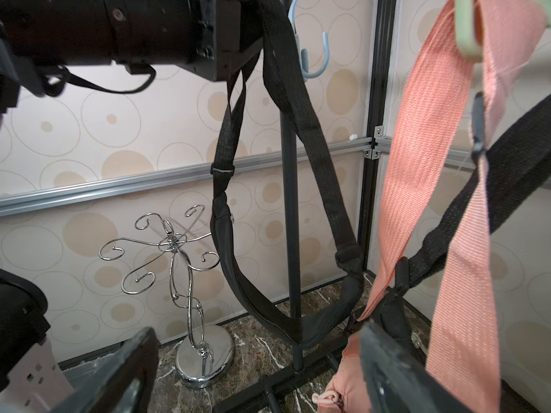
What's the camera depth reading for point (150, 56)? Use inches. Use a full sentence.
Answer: Relative to the camera, point (150, 56) sits at a depth of 5.9 inches.
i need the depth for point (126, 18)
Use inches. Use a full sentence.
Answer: The depth of point (126, 18) is 5.1 inches.
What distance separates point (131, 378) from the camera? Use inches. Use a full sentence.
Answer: Point (131, 378) has a depth from the camera of 2.9 inches.
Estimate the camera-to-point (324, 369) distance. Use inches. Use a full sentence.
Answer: The z-distance from the camera to point (324, 369) is 21.5 inches.
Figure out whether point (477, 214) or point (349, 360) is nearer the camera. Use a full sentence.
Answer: Of point (349, 360) and point (477, 214), the lower depth value goes to point (477, 214).
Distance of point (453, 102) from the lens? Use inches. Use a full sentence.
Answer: Point (453, 102) is at a depth of 6.0 inches.
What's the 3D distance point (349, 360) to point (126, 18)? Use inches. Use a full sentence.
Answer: Going straight from point (349, 360) to point (126, 18) covers 16.7 inches.
